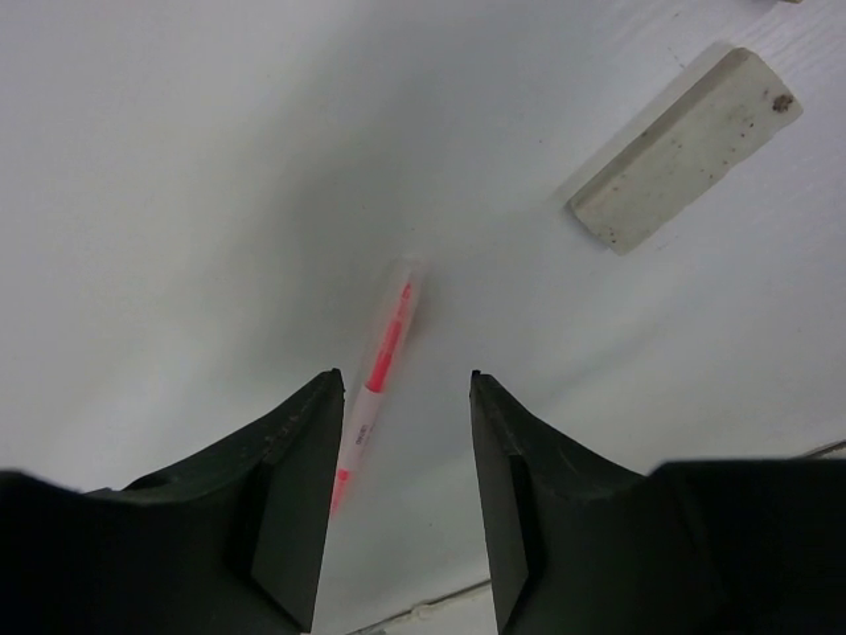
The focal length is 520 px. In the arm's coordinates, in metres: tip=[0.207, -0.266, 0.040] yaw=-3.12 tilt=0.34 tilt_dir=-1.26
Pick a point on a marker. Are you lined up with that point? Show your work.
Marker: pixel (406, 271)
Going straight down, the gripper lands at: (417, 320)
Gap right in the image ≈ -0.003 m
Gap up in the image ≈ 0.019 m
Image right, in the arm's axes = (cos(yaw), sin(yaw)) = (cos(-3.12), sin(-3.12)) = (-1.000, -0.022)
Image up, in the arm's axes = (-sin(yaw), cos(yaw)) = (0.022, -1.000)
Move = gap right × image right + gap up × image up = -0.003 × (-1.000, -0.022) + 0.019 × (0.022, -1.000) = (0.003, -0.019) m
Goal = tip + move = (0.207, -0.266) + (0.003, -0.019) = (0.210, -0.285) m
Distance to move = √(0.003² + (-0.019)²) = 0.019 m
Lined up (within 0.02 m)? 0.019 < 0.02, so yes
